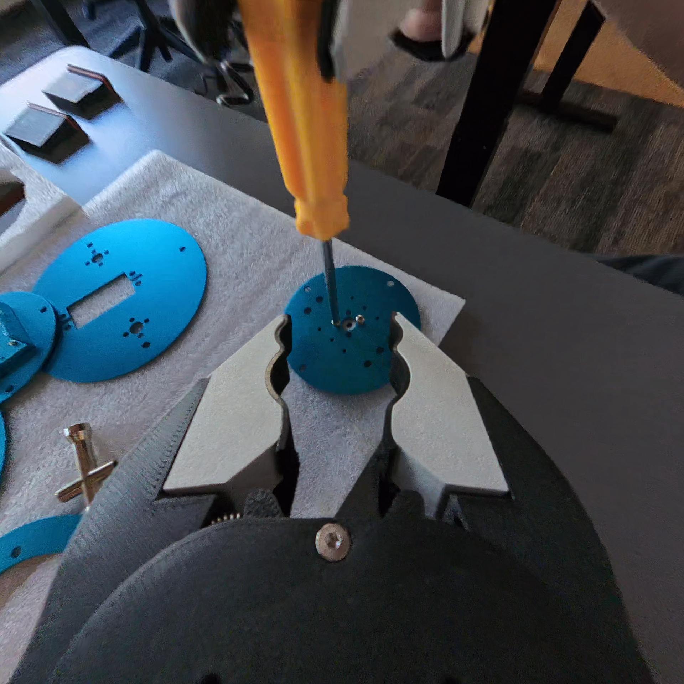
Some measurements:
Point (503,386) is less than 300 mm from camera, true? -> Yes.
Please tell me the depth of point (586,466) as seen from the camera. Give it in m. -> 0.136 m.
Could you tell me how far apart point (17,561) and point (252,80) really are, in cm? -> 187.3 cm.
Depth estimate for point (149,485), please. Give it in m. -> 0.063 m.
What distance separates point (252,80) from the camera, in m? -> 1.385 m.
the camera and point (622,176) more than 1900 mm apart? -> No.
